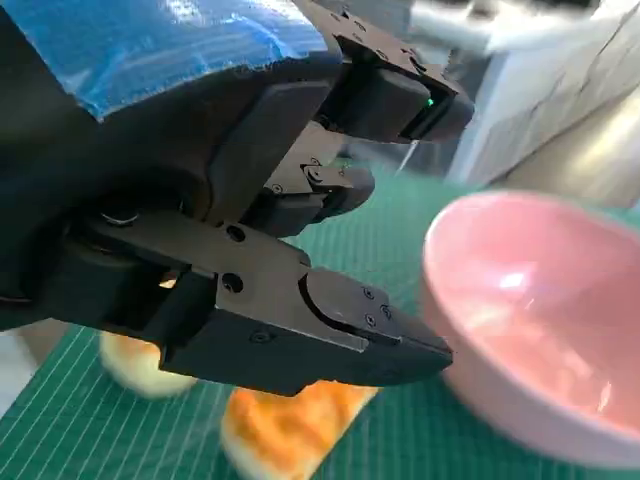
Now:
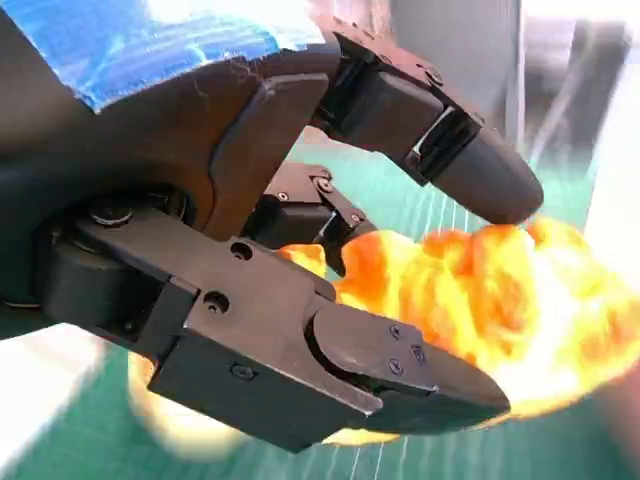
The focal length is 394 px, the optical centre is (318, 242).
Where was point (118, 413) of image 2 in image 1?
[103, 371]
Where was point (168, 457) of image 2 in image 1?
[152, 400]
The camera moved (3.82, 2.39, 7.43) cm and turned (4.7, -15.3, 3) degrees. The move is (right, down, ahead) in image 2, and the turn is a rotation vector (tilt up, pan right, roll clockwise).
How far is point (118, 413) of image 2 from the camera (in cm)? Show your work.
Same point in image 1: (103, 371)
Lens distortion: small
Without the rotation = (103, 371) rotated by (-4.7, 15.3, -3) degrees = (228, 401)
Disparity in x = 228 − 118 = 110 px
Pixels from centre = 228 − 318 = -90 px
Depth = (focal length × move right − pixels from centre × move ahead) ÷ disparity = (394 × 3.82 − (-90) × 7.43) ÷ 110 = (1505.08 − (-668.7)) ÷ 110 = 2173.78 ÷ 110 = 19.8 cm
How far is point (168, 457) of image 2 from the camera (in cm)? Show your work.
Same point in image 1: (152, 400)
Lens distortion: small
Without the rotation = (152, 400) rotated by (-4.7, 15.3, -3) degrees = (271, 432)
Disparity in x = 271 − 168 = 103 px
Pixels from centre = 271 − 318 = -47 px
Depth = (focal length × move right − pixels from centre × move ahead) ÷ disparity = (394 × 3.82 − (-47) × 7.43) ÷ 103 = (1505.08 − (-349.21)) ÷ 103 = 1854.29 ÷ 103 = 18.0 cm
